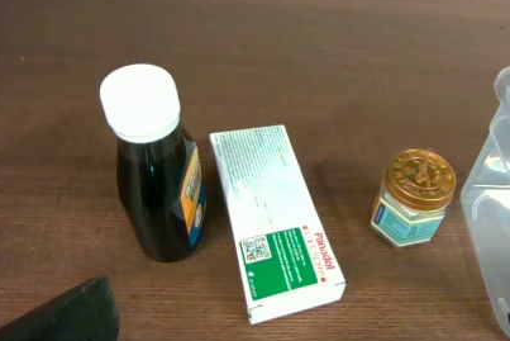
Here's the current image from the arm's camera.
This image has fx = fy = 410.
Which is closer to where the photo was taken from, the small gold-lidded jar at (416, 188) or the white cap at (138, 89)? the white cap
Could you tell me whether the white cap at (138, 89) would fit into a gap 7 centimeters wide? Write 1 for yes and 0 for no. 1
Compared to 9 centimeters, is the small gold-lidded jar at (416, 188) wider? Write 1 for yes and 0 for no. 0
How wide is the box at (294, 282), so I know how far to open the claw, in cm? 4.7 centimeters
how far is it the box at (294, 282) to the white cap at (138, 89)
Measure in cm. 11.7 centimeters
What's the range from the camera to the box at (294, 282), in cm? 20.8 centimeters
